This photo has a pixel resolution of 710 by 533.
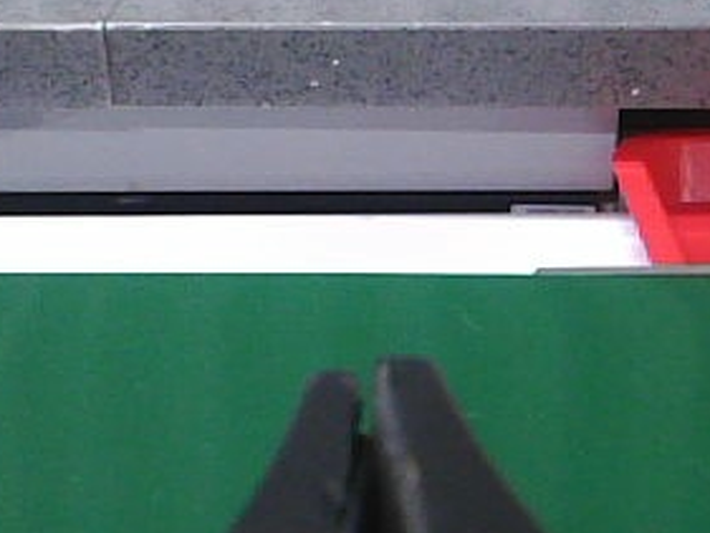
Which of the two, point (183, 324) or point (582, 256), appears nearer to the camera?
point (183, 324)

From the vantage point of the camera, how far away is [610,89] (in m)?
0.518

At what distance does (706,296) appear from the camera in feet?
1.205

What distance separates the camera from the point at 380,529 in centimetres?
9.1

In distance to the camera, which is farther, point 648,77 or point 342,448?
point 648,77

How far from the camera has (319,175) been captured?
567mm

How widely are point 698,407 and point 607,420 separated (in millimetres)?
24

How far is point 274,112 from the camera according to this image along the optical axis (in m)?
0.547

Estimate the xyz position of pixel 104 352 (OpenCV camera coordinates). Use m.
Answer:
(-0.070, 0.024, 0.352)

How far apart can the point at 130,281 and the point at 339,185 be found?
0.654 feet

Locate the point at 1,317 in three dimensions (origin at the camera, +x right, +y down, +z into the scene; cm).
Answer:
(-10.4, 1.4, 37.0)

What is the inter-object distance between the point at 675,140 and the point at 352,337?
0.239 metres

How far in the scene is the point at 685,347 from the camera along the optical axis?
0.347 m

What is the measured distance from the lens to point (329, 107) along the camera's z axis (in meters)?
0.532

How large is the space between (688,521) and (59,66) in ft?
1.147

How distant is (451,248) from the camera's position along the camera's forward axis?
538 millimetres

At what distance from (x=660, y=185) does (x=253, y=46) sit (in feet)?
0.621

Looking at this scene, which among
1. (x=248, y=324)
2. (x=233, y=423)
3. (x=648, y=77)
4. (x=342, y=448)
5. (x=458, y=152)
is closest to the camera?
(x=342, y=448)

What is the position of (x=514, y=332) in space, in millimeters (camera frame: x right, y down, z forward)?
(45, 18, 355)

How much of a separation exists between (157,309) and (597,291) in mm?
131

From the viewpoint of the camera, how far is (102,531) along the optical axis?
29.0 centimetres

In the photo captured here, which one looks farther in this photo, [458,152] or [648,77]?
[458,152]

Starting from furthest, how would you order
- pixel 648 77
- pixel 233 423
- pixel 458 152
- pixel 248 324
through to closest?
pixel 458 152, pixel 648 77, pixel 248 324, pixel 233 423
